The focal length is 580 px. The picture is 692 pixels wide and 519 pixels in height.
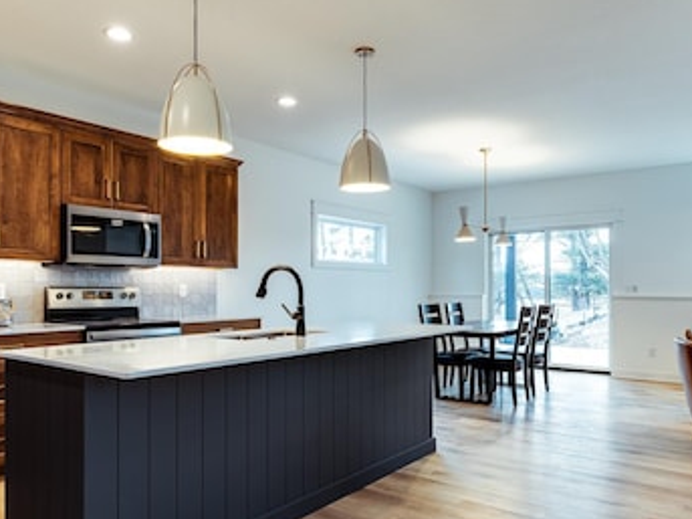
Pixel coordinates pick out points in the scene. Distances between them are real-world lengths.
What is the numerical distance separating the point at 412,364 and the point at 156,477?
204 cm

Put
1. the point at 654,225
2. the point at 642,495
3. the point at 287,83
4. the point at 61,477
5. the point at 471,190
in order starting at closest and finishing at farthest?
the point at 61,477 → the point at 642,495 → the point at 287,83 → the point at 654,225 → the point at 471,190

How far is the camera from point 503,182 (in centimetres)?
830

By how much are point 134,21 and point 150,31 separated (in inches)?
5.2

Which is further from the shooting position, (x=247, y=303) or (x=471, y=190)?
(x=471, y=190)

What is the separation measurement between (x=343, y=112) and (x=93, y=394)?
11.6ft

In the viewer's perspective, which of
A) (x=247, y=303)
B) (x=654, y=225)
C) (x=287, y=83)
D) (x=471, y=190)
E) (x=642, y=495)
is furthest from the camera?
(x=471, y=190)

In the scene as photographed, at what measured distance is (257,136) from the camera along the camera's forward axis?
18.8ft

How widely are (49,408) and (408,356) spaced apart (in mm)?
2267

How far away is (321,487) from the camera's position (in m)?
2.98

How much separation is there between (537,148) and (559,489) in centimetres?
398

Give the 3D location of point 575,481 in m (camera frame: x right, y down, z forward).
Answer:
(1.36, 1.32, 3.39)

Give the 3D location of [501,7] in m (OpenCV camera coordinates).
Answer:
(0.82, -1.32, 3.15)

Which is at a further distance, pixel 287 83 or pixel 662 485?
pixel 287 83

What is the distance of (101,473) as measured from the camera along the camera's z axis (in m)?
1.99

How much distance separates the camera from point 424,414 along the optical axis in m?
3.93

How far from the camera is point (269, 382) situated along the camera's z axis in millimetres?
2700

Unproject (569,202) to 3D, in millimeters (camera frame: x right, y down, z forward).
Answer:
(3003, -741, 7907)

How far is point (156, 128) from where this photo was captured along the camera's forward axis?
5040 mm

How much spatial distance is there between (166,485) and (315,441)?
925 mm

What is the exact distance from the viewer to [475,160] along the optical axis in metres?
6.80

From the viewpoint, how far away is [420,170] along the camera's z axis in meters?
7.39
